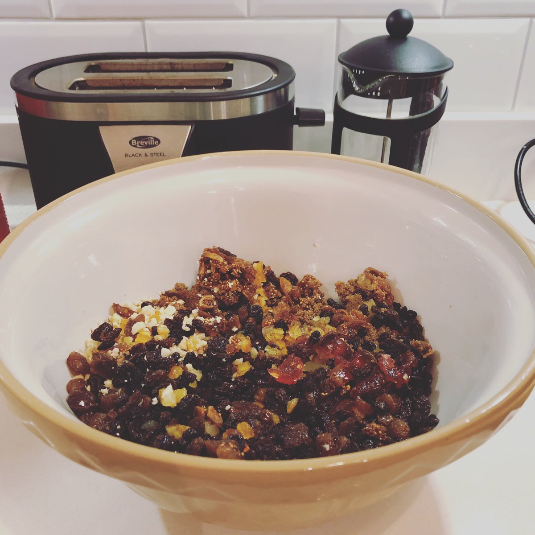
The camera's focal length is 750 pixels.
I'd like to know the width of the glass coffee press carafe. Reply in plain English.
Approximately 0.108 m.

How long is the toaster, as best you can tell? Reply in plain English.
close to 0.294 m

How far do you reckon the french press lid at column 396, row 51 is from the toaster at column 150, row 112? Reply in plain English.
They're about 0.243 m apart.

